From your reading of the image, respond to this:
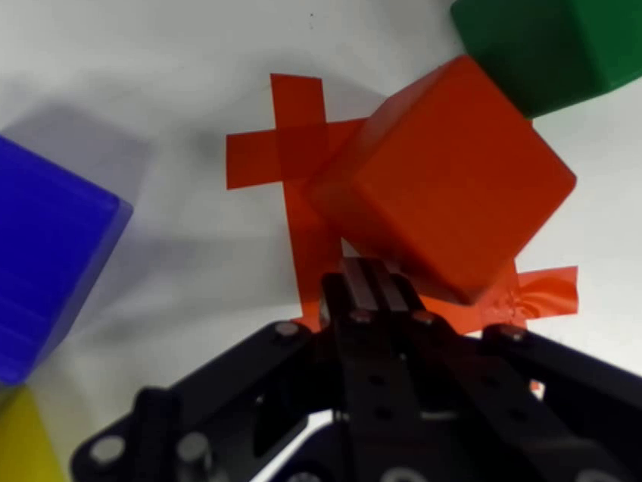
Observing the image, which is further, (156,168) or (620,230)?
(620,230)

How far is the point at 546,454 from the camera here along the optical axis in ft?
0.257

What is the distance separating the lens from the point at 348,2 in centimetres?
18.5

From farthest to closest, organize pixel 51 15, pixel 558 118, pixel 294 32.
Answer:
pixel 558 118 > pixel 294 32 > pixel 51 15

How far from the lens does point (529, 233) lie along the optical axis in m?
0.147

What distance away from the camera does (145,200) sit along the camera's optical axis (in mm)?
166

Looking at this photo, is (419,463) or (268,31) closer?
(419,463)

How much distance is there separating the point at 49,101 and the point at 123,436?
118 mm

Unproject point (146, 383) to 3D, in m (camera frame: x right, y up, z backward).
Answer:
(-0.058, -0.047, -0.166)

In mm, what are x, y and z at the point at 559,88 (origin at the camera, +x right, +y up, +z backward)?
(72, 47, -168)

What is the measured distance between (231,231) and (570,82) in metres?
0.114

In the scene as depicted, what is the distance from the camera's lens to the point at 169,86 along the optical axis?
168 mm

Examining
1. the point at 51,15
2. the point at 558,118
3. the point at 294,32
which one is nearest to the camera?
the point at 51,15

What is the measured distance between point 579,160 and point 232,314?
146 mm

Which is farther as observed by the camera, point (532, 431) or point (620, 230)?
point (620, 230)

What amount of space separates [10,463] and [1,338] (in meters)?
0.039

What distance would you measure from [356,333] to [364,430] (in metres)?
0.036

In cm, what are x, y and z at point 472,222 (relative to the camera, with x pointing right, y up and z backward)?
(3.9, 0.5, -14.2)

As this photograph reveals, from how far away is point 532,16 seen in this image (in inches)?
6.44

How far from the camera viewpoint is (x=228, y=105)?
0.173 metres

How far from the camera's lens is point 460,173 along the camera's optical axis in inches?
5.53

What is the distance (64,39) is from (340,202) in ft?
0.339

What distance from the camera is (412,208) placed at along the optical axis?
5.40 inches
